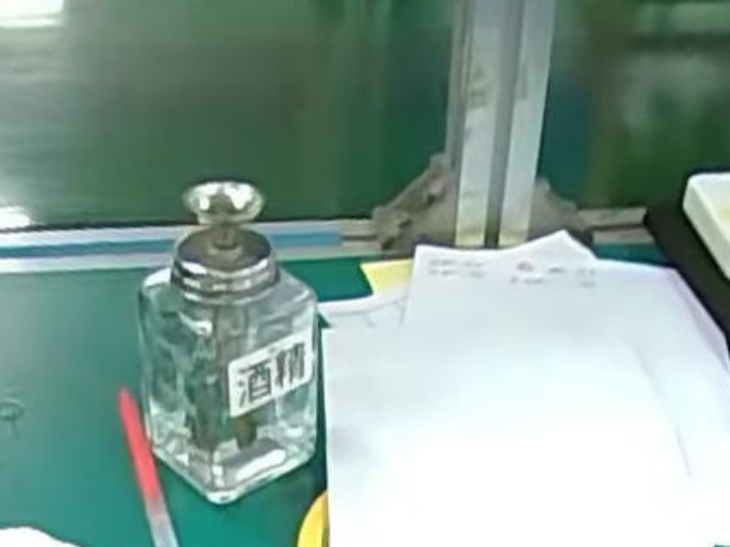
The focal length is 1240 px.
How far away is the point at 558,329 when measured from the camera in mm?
580

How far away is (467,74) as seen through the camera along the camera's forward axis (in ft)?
1.969

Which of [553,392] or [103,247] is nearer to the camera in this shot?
[553,392]

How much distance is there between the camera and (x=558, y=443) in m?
0.517

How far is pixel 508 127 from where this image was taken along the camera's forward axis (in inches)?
24.16

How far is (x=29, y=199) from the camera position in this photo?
893 mm

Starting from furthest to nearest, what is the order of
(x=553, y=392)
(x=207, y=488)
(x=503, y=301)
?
(x=503, y=301) → (x=553, y=392) → (x=207, y=488)

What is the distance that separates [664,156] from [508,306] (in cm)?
55.0

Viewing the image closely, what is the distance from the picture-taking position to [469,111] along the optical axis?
601 mm

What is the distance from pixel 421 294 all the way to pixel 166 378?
0.522ft

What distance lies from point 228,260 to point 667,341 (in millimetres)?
229

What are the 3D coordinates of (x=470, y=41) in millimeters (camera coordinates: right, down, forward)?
(50, -108, 590)

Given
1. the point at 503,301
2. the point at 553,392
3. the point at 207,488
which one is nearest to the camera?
the point at 207,488

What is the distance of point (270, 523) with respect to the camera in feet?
1.550

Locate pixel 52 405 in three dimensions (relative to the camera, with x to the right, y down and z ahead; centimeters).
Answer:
(-14.7, 6.3, 58.7)

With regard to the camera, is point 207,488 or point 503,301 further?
point 503,301

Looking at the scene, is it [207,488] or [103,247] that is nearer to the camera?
[207,488]

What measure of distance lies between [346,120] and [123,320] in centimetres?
40.5

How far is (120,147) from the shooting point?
0.841 m

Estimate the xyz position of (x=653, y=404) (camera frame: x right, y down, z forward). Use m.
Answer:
(0.127, 0.057, 0.538)

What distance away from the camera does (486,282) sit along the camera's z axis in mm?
619

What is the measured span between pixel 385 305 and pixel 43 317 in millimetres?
165

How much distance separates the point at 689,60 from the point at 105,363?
0.599 metres
